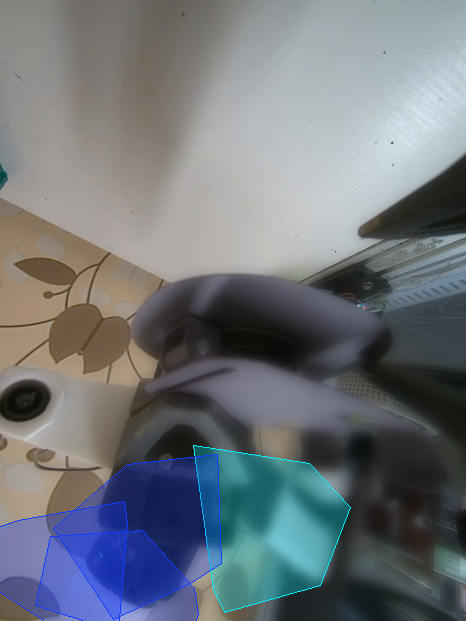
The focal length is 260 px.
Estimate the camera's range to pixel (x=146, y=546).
Approx. 20.1 cm.
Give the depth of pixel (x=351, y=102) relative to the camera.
Approx. 20.9 cm.
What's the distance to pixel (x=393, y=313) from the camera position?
Approx. 44.0 cm.
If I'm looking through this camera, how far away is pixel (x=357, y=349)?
Approx. 9.0 cm.
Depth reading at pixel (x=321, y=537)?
Approx. 36.5 cm.
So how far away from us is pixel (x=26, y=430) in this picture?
Approx. 15.3 cm.
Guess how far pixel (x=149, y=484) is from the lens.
Approx. 15.2 cm.
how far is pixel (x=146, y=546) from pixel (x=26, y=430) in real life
Approx. 12.9 cm.
